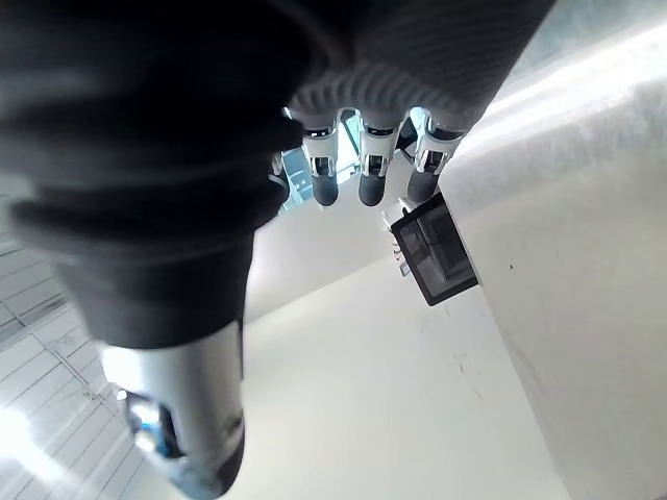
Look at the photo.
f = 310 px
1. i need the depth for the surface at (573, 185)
About 22 cm.
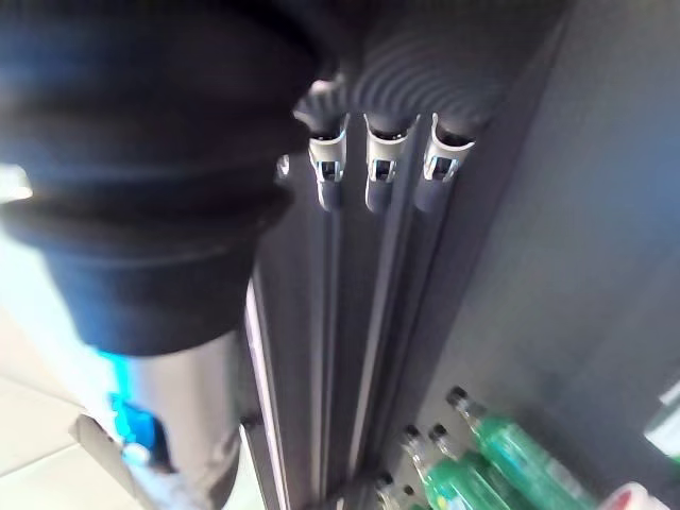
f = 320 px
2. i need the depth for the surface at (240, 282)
About 8 cm.
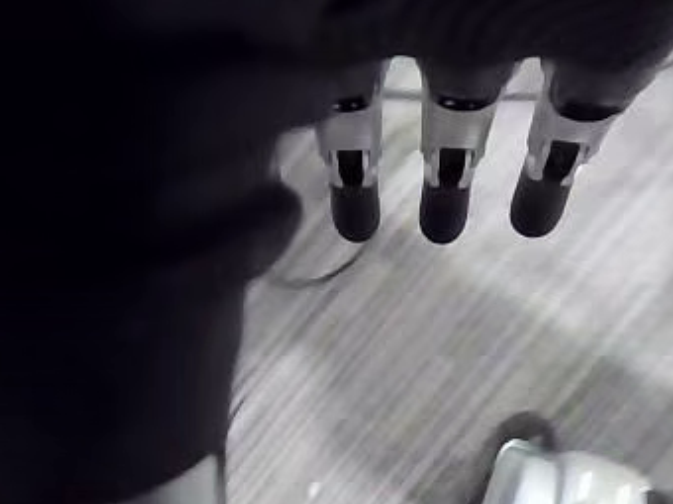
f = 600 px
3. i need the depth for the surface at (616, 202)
About 61 cm.
